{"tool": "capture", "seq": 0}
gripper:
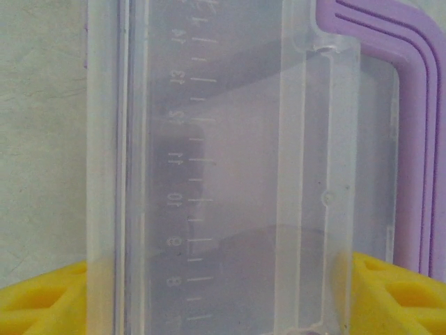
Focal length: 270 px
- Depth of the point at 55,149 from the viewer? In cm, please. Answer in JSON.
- {"result_cm": 16.0}
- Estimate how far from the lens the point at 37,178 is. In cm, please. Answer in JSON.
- {"result_cm": 15.7}
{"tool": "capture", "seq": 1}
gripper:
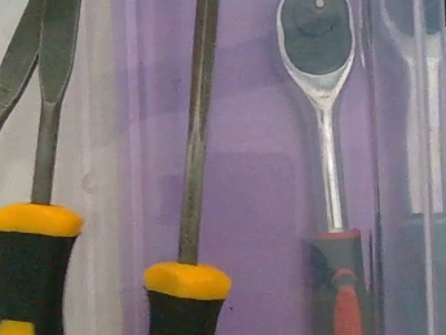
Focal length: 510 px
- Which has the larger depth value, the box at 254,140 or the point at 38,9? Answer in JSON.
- {"result": "box at 254,140"}
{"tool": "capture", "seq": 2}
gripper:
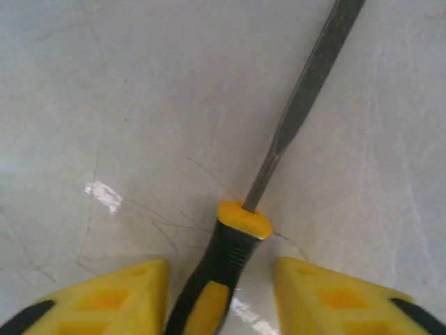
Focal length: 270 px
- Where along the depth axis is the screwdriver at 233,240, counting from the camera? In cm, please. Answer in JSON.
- {"result_cm": 7.8}
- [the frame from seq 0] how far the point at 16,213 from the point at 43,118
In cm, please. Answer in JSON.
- {"result_cm": 5.7}
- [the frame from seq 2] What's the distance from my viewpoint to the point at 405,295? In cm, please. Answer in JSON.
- {"result_cm": 6.5}
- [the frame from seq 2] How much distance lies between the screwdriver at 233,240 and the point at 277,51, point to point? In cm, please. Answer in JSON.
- {"result_cm": 5.6}
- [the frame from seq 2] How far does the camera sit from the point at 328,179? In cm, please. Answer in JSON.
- {"result_cm": 8.6}
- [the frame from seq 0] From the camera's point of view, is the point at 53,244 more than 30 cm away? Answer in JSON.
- {"result": false}
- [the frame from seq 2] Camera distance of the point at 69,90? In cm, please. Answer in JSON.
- {"result_cm": 7.9}
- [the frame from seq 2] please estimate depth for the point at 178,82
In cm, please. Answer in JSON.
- {"result_cm": 7.9}
